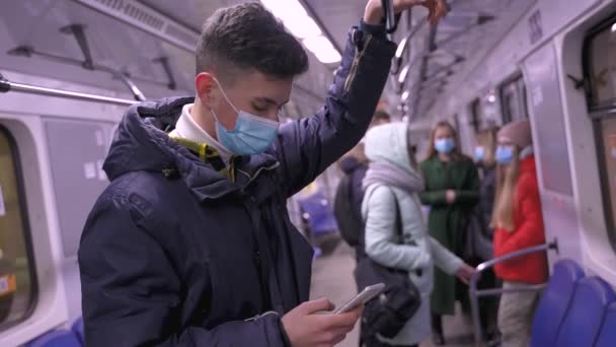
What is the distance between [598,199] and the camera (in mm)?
2568

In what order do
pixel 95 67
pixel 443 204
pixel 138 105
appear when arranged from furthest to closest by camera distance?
1. pixel 443 204
2. pixel 95 67
3. pixel 138 105

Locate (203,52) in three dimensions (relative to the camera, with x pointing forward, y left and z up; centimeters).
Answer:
(127, 26, 30)

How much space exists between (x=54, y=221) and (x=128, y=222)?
218 cm

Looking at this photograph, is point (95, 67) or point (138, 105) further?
point (95, 67)

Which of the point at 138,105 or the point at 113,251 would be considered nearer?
the point at 113,251

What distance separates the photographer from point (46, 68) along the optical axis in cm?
292

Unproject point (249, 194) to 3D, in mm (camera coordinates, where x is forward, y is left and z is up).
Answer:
(1281, 143, -51)

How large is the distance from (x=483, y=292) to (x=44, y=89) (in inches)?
98.4

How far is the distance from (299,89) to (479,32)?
7.96ft

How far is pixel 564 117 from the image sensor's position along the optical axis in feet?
8.63

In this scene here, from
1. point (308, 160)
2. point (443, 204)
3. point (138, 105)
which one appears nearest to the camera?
point (138, 105)

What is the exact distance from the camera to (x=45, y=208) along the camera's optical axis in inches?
115

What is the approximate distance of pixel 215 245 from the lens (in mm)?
1154

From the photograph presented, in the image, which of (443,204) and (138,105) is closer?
(138,105)

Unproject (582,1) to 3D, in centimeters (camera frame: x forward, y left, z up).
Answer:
(221, -116, 73)

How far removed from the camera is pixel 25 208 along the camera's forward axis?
2.92 meters

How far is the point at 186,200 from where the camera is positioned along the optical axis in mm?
1171

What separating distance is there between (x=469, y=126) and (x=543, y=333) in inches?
174

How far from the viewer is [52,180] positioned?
9.77 feet

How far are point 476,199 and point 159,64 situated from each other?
2.67 m

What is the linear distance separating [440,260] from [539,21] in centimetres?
145

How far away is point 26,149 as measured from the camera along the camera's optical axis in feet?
9.48
